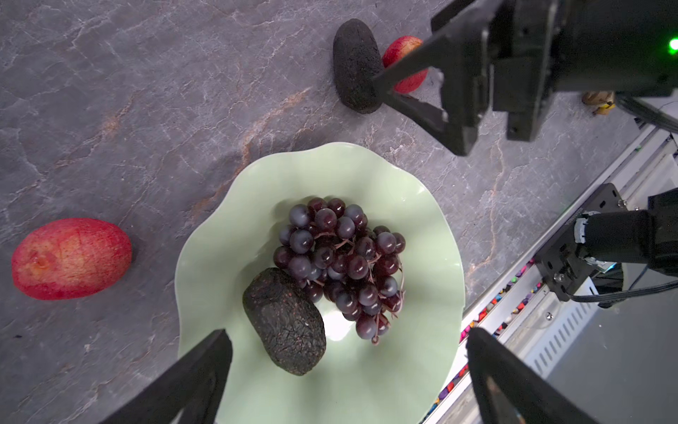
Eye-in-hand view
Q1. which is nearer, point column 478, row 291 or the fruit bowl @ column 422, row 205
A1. The fruit bowl @ column 422, row 205

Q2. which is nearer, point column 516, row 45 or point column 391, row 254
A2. Point column 516, row 45

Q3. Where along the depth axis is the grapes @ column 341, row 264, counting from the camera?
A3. Roughly 19.7 cm

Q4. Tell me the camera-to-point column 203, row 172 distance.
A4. Roughly 22.6 cm

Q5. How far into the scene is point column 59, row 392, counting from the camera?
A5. Roughly 18.2 cm

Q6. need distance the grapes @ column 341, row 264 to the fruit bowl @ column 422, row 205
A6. Roughly 9.1 cm

